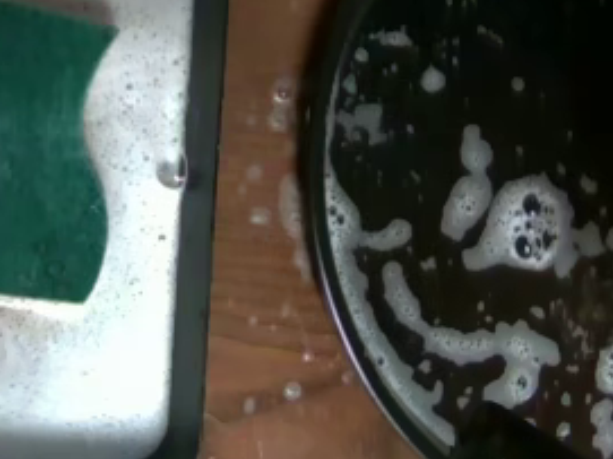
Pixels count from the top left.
proximity winner the round tray at [609, 21] vs the point at [331, 306]:
the point at [331, 306]
the point at [519, 91] z-depth:
398 millimeters
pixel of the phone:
not visible
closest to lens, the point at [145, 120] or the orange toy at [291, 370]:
no orange toy visible
depth to the green wavy-edged sponge:
267 millimeters
